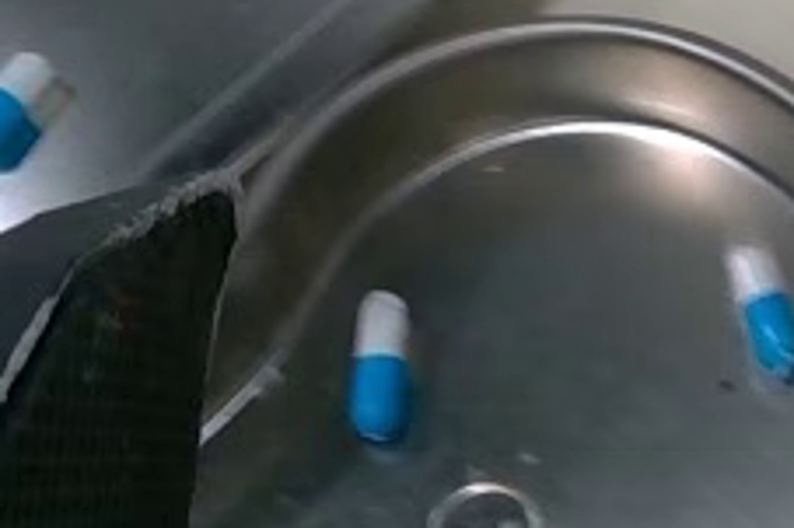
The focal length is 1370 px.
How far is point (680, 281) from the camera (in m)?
0.203
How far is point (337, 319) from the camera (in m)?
0.204
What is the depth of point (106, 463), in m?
0.076
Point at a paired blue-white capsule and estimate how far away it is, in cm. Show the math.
Location: (383, 323)
Opposite edges: (381, 291), (381, 442)
Size in pixels = 442 - 291 = 151 px
True size ≈ 2.3 cm
Depth = focal length × true size / size in pixels = 1370 × 2.3 / 151 = 20.9 cm
